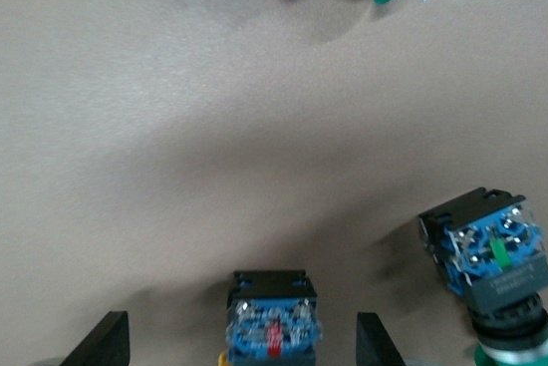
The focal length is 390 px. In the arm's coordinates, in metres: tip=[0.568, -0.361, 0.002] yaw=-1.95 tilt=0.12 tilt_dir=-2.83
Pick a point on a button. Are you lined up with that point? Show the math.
Button: at (274, 330)
Spot straight below the gripper: (243, 321)
Offset right in the image ≈ 0.012 m
Offset up in the image ≈ 0.004 m
Image right, in the arm's axes = (cos(yaw), sin(yaw)) = (cos(-1.95), sin(-1.95)) = (-0.370, -0.929)
Image up, in the arm's axes = (-sin(yaw), cos(yaw)) = (0.929, -0.370)
Move = offset right * image right + offset up * image up = 0.012 * (-0.370, -0.929) + 0.004 * (0.929, -0.370) = (-0.001, -0.013) m
New position = tip + move = (0.568, -0.361) + (-0.001, -0.013) = (0.567, -0.374) m
Distance to move = sqrt((-0.001)^2 + (-0.013)^2) = 0.013 m
Lined up (within 0.02 m)? 0.013 < 0.02, so yes
